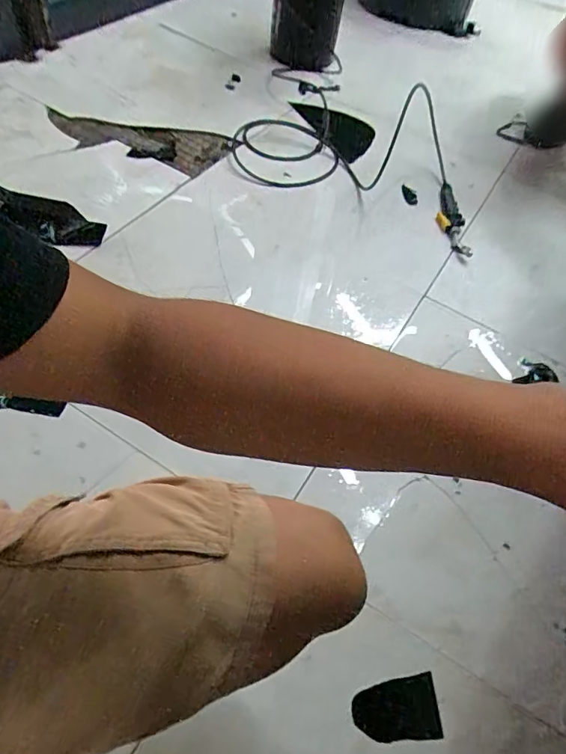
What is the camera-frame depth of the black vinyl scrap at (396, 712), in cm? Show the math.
Edge pixels: (350, 707), (438, 707)
Real size across the line of sight: about 10.7 cm
Size in the image = 438 - 350 = 88 px
Focal length: about 480 px
Depth = focal length * real size / size in the image = 480 * 10.7 / 88 = 58.4 cm
